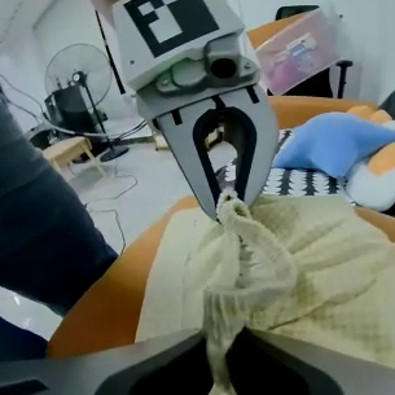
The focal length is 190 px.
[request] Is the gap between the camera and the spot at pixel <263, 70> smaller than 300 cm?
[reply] Yes.
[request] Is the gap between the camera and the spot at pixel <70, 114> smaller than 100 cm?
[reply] No.
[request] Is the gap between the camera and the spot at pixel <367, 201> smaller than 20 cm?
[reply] No.
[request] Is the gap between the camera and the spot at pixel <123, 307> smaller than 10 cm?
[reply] No.
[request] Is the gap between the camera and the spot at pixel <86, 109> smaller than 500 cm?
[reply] Yes.
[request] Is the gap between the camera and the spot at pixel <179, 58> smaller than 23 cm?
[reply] Yes.
